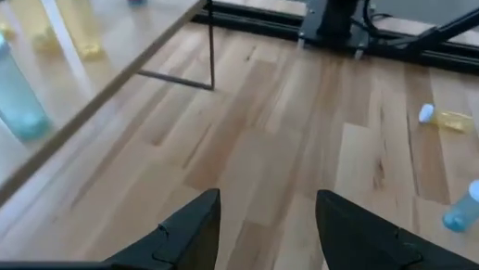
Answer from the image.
Would the small yellow bottle at (453, 121) be right of centre in a horizontally flipped copy of this image? -> no
Seen from the camera, to align the gripper with the small yellow bottle at (453, 121), should I move the small yellow bottle at (453, 121) right or left? -> left
